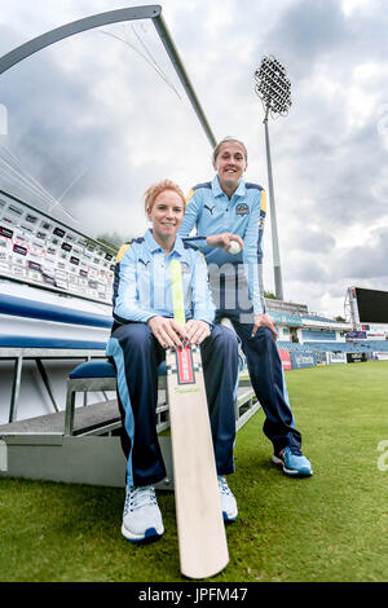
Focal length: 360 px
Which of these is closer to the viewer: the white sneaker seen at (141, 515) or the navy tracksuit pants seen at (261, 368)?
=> The white sneaker, by the look of it.
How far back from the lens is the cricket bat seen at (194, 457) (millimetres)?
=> Somewhere near 1006mm.
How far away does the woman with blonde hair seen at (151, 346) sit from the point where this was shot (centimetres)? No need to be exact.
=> Roughly 113cm from the viewpoint.
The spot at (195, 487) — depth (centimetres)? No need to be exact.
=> Maybe 97cm.
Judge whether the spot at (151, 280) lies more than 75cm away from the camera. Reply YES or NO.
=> YES.
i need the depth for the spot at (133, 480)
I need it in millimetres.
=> Looks like 1059mm.
